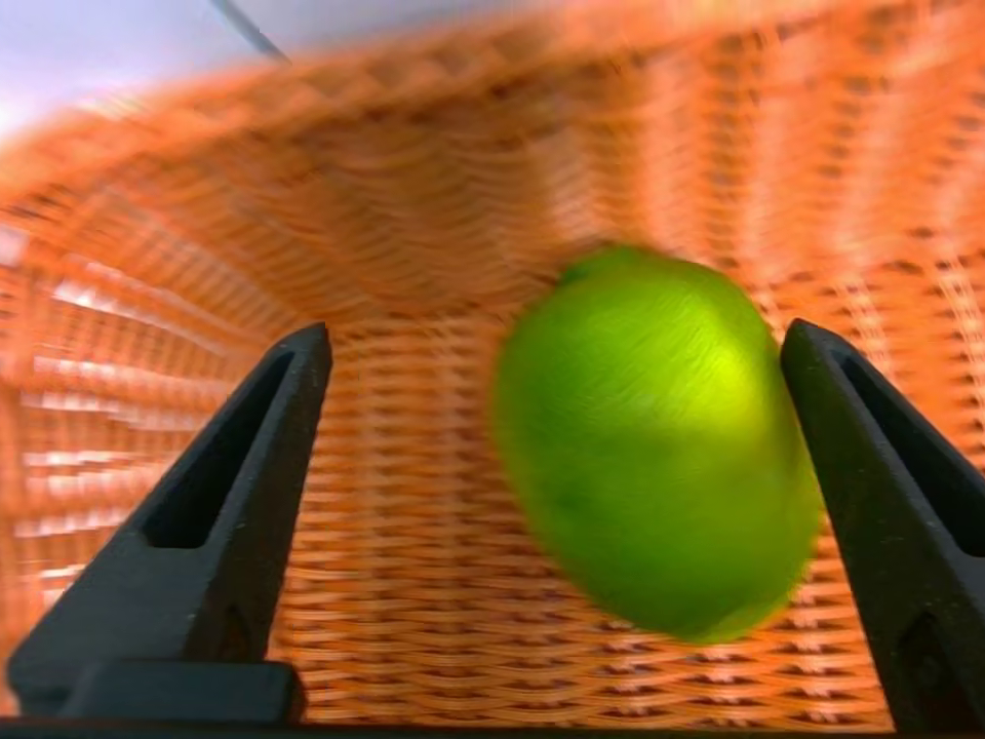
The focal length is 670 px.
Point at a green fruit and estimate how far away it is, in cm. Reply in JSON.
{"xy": [646, 427], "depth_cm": 12.0}
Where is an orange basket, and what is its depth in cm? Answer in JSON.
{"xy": [874, 152], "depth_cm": 14.0}
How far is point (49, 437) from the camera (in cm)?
15.2
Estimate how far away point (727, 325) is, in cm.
12.5
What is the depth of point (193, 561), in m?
0.077
